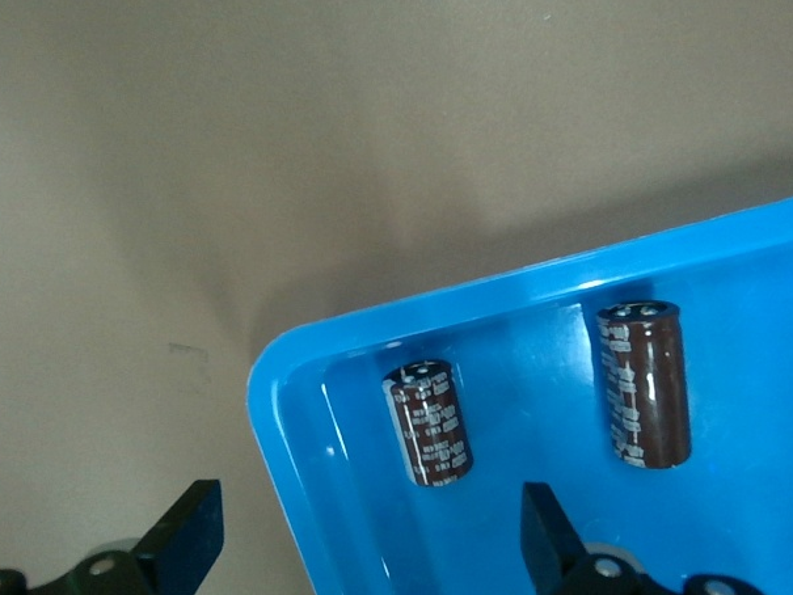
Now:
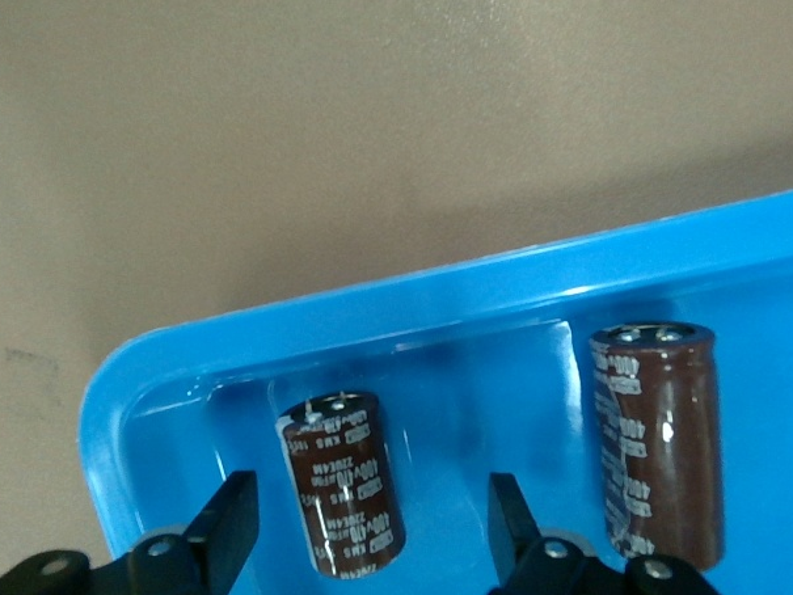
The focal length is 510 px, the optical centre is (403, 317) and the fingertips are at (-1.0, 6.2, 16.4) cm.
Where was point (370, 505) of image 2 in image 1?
[451, 436]
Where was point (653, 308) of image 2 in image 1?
[640, 291]
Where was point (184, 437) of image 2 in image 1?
[312, 397]
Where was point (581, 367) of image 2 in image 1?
[591, 334]
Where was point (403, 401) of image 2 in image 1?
[466, 365]
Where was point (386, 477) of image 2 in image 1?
[460, 416]
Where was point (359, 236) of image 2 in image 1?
[428, 251]
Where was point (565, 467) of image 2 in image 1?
[582, 403]
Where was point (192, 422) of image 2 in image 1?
[316, 386]
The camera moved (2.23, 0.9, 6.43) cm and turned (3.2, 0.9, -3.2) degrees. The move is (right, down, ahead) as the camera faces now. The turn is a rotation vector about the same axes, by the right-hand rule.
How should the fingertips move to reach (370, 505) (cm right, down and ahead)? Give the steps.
Same point in image 1: (451, 436)
Lens distortion: small
With the camera's turn undone = (451, 436) rotated by (-3.2, -0.9, 3.2) degrees = (436, 469)
Shift in x = 436 − 370 = 66 px
Pixels from centre = 436 − 403 = 33 px
Depth = (focal length × move right − pixels from centre × move ahead) / shift = (510 × 2.23 − 33 × 6.43) / 66 = (1137.3 − 212.19) / 66 = 925.11 / 66 = 14.0 cm
Right of the camera = (x − centre x) × depth / focal length = (370 − 403) × 14.0 / 510 = -0.9 cm
Down from the camera = (y − centre y) × depth / focal length = (505 − 317) × 14.0 / 510 = 5.2 cm
Offset = (right, down, depth) − fingertips = (-0.9, 5.2, 14.0) − (-1.0, 6.2, 16.4) = (0.1, -1.0, -2.4) cm
Between the fingers? maybe
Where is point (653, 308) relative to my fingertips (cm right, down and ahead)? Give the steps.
Same point in image 1: (640, 291)
Lens distortion: small
With the camera's turn undone = (640, 291) rotated by (-3.2, -0.9, 3.2) degrees = (630, 333)
Shift in y = 333 − 308 = 25 px
Pixels from centre = 333 − 317 = 16 px
Depth = (focal length × move down − pixels from centre × move ahead) / shift = (510 × 0.9 − 16 × 6.43) / 25 = (459 − 102.88) / 25 = 356.12 / 25 = 14.2 cm
Right of the camera = (x − centre x) × depth / focal length = (653 − 403) × 14.2 / 510 = 7.0 cm
Down from the camera = (y − centre y) × depth / focal length = (308 − 317) × 14.2 / 510 = -0.3 cm
Offset = (right, down, depth) − fingertips = (7.0, -0.3, 14.2) − (-1.0, 6.2, 16.4) = (8.0, -6.5, -2.2) cm
Between the fingers? no
